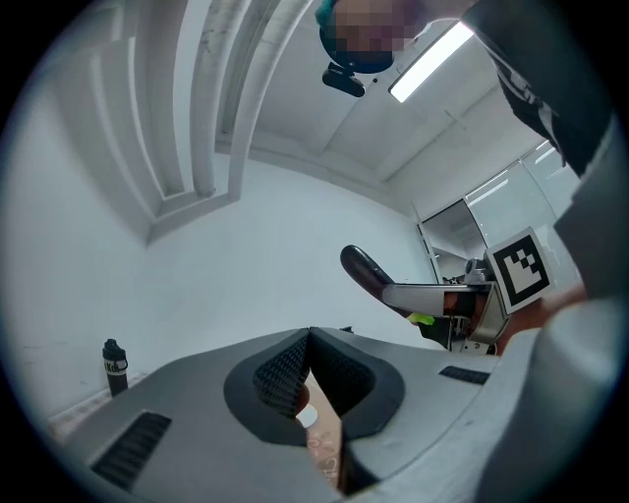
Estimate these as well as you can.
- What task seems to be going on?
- Handling something with hand-held grippers
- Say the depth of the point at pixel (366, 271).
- 21.4 cm
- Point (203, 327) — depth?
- 62.2 cm
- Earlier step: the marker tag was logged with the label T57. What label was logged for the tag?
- T57
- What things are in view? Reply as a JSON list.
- ["gripper with dark textured fingers", "person", "dark bottle", "black-and-white square marker", "device with a dark curved tip", "ceiling light", "ceiling beams", "white wall", "glass panels"]
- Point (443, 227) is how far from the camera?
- 210.2 cm
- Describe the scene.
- A wide fisheye view looks past a grey gripper with dark, textured fingers into a white room with ceiling beams and a strip light. A person with a blurred face leans in at the upper right, near a second device carrying a black-and-white square marker. A dark bottle stands at the lower left.
